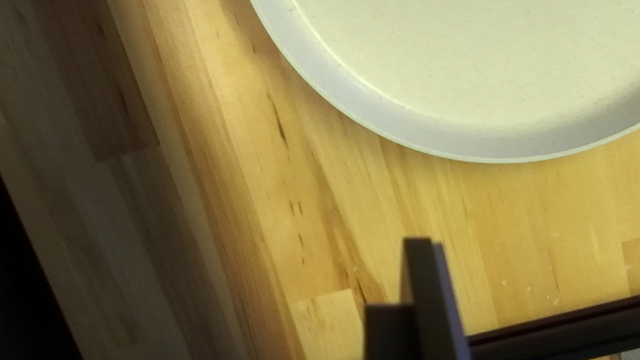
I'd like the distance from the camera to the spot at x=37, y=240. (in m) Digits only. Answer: 0.418
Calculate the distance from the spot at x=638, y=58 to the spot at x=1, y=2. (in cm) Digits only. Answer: 29.6
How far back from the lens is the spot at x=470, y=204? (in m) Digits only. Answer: 0.401
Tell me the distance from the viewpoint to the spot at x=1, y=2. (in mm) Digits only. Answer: 389
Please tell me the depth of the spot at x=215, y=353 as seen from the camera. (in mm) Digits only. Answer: 430
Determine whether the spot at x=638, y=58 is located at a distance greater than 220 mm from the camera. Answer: Yes.
